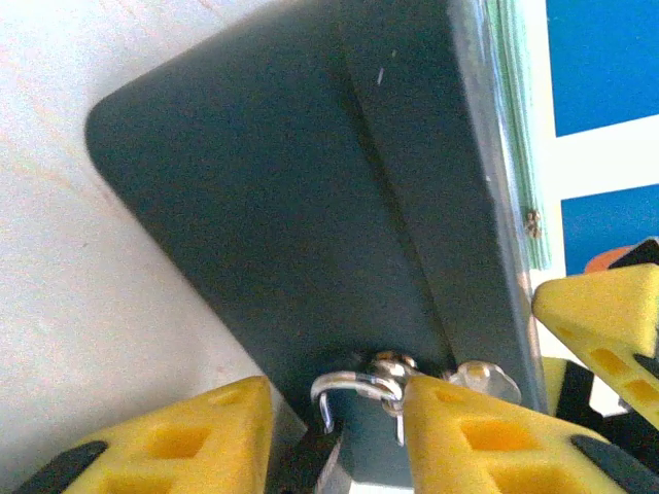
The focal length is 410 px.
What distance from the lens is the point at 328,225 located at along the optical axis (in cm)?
7.9

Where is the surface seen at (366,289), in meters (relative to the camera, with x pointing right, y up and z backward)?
(0.008, -0.009, -0.087)

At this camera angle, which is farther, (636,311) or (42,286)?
(636,311)

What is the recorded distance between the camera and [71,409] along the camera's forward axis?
72mm

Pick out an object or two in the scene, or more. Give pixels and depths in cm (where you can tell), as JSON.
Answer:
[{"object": "key", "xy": [489, 383], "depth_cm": 9.4}, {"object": "small ring", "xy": [396, 365]}, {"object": "dark tin", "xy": [309, 206], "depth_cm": 7.7}, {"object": "padlock", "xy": [305, 459], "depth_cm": 11.1}]

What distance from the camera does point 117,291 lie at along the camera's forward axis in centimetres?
8.3

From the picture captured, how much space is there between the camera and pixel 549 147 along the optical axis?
1.841 ft

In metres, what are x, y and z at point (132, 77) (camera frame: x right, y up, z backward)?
(-0.046, 0.040, -0.094)

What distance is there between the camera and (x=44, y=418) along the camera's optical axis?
0.224 ft

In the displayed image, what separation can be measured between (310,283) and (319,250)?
0.01 metres

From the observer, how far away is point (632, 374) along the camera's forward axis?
12.6 centimetres

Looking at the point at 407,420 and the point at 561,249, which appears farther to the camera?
the point at 561,249

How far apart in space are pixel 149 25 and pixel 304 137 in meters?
0.06

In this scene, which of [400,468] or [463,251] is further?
[400,468]

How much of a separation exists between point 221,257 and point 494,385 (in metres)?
0.07

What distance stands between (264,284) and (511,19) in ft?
0.80

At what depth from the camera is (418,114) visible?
0.06m

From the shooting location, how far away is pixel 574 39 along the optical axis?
447 millimetres
